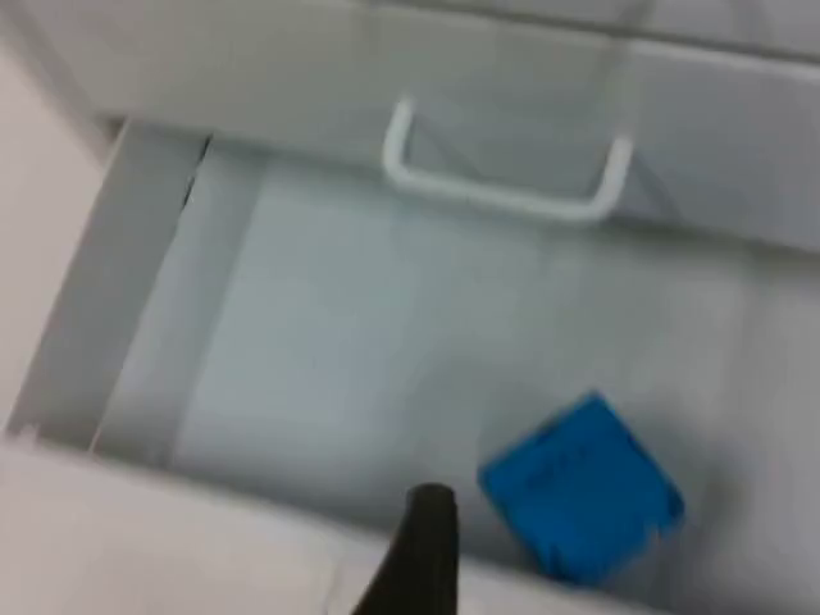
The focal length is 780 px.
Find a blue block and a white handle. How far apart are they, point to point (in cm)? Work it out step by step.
Blue block: pixel (579, 490), depth ≈ 25.5 cm
White handle: pixel (414, 180), depth ≈ 24.3 cm
Gap in the image plane ≈ 11.3 cm
Depth gap = 25.5 − 24.3 = 1.2 cm
Total distance = √(gap in the image plane² + depth gap²) = √(11.3² + 1.2²) = 11.4 cm
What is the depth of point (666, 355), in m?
0.341
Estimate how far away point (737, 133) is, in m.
0.220
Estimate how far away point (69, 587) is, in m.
0.324
